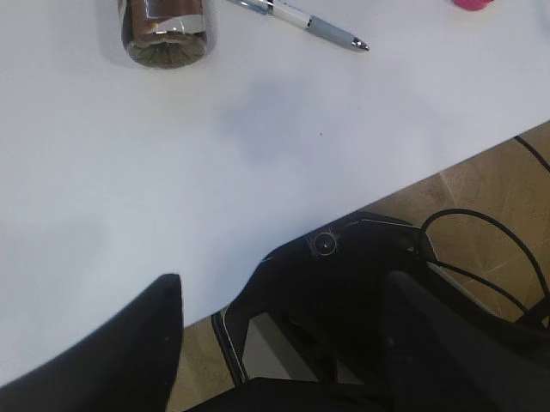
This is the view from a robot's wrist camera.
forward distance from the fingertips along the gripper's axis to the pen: 27.2 cm
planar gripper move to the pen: right: 2.7 cm, up: 7.5 cm
